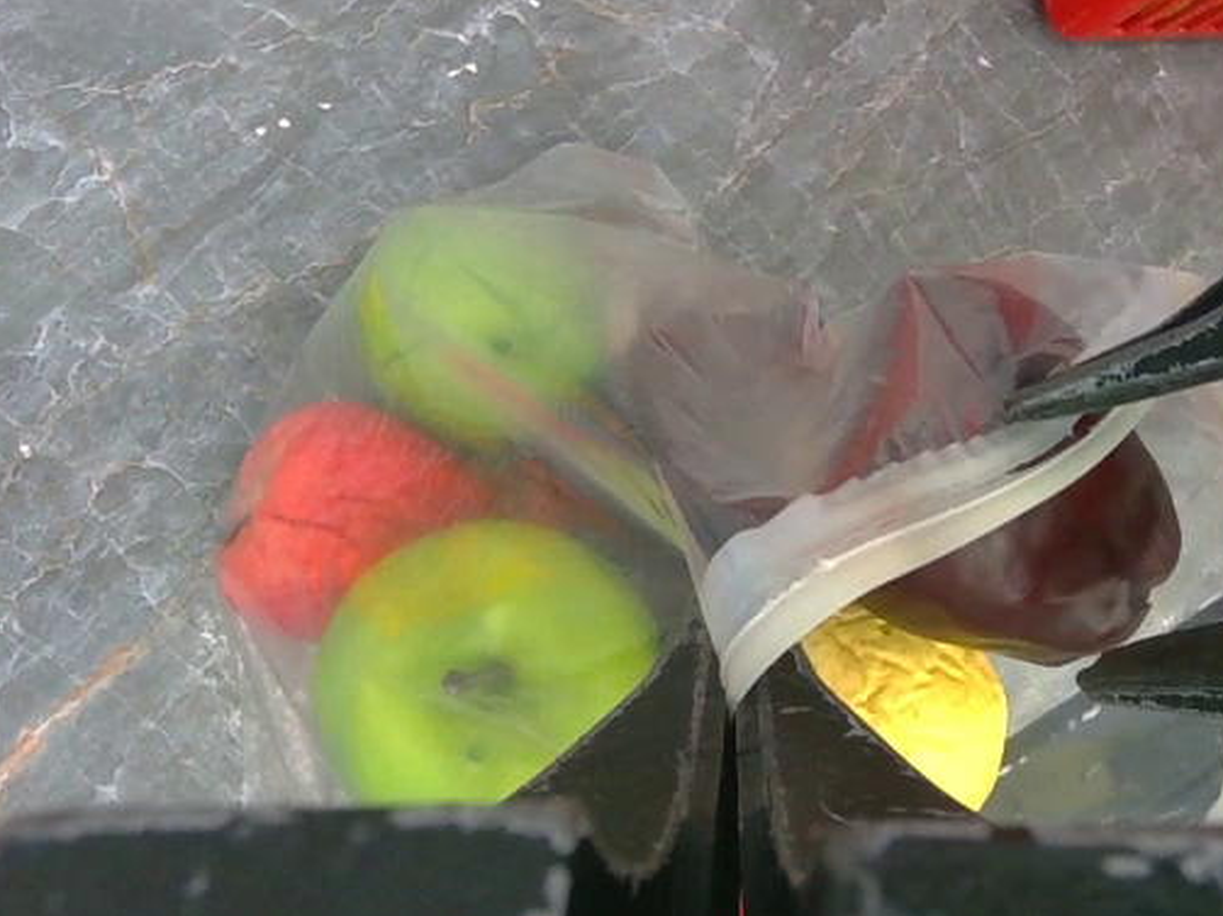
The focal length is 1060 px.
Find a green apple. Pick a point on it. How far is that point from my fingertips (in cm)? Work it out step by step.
Where the fingertips would meet: pixel (733, 614), depth ~ 14.9 cm
Green apple: pixel (490, 644), depth ~ 22.3 cm
Forward = object depth - fingertip depth = 22.3 - 14.9 = 7.4 cm
Right of the fingertips ~ -5.2 cm
Down from the fingertips ~ 1.6 cm
Straight-line distance = sqrt(forward**2 + right**2 + down**2) = sqrt(7.4**2 + (-5.2)**2 + 1.6**2) = 9.2 cm
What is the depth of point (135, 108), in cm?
30.9
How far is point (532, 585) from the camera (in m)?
0.231
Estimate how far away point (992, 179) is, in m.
0.389
